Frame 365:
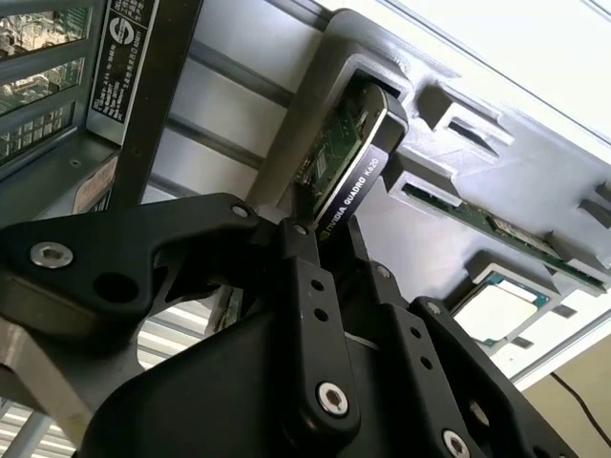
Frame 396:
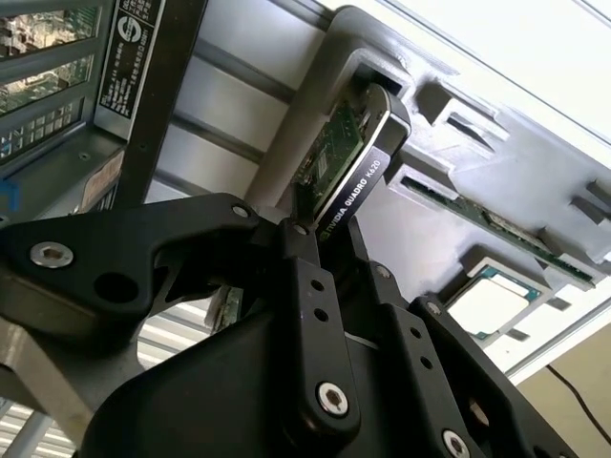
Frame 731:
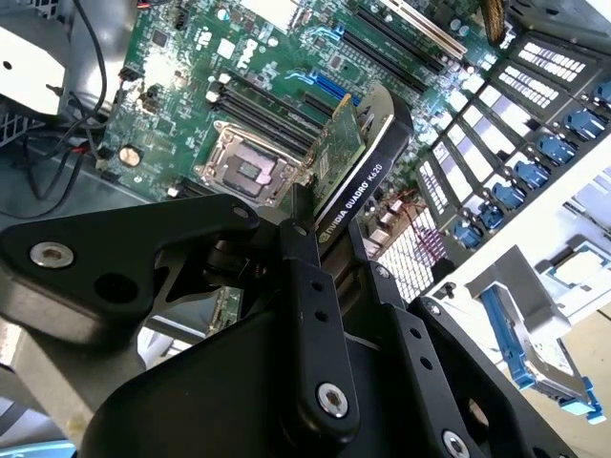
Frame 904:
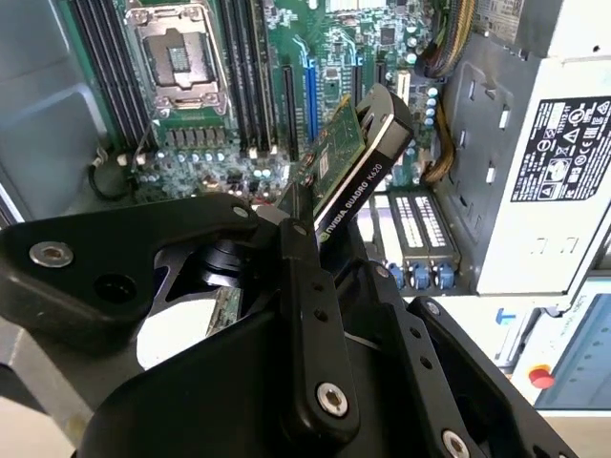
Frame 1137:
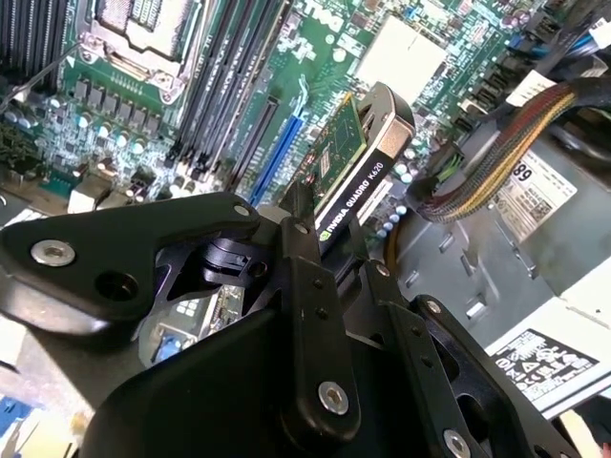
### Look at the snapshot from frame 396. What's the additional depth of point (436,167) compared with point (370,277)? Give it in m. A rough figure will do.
about 0.09 metres

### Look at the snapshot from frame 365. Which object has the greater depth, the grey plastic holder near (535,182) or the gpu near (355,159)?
the grey plastic holder

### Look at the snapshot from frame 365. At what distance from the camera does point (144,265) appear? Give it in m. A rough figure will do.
about 0.08 metres

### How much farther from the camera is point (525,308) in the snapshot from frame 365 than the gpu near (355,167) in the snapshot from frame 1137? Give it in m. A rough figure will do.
0.11 metres

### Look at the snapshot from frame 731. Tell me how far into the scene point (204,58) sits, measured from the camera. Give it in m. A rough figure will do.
about 0.33 metres

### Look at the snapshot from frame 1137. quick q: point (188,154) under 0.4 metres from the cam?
yes

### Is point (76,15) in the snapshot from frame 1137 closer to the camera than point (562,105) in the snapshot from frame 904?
no

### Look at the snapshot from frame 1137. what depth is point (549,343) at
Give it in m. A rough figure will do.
about 0.19 metres

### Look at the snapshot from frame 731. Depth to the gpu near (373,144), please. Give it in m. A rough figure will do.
about 0.12 metres

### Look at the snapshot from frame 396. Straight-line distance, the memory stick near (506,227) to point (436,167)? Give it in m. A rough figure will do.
about 0.05 metres

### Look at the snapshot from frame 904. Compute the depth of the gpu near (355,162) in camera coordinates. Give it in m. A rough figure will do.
about 0.13 metres

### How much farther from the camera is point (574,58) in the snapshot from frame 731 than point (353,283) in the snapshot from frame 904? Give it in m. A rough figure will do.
0.13 metres

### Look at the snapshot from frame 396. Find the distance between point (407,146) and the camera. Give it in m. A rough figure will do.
about 0.20 metres

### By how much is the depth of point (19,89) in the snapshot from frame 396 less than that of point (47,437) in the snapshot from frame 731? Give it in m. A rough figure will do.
0.27 metres

